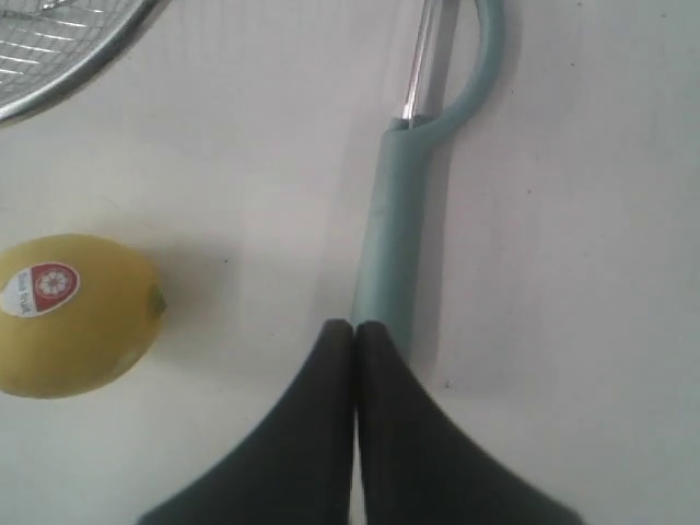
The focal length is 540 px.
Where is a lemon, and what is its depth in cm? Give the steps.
Pixel: (81, 298)
Edges: (82, 235), (82, 392)
Apparent size = 392 - 235 = 157 px
Physical size: about 5.2 cm
Distance from the camera = focal length * physical size / apparent size = 540 * 5.2 / 157 = 17.9 cm
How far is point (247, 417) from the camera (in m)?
0.222
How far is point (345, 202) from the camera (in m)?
0.201
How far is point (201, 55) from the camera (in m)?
0.196
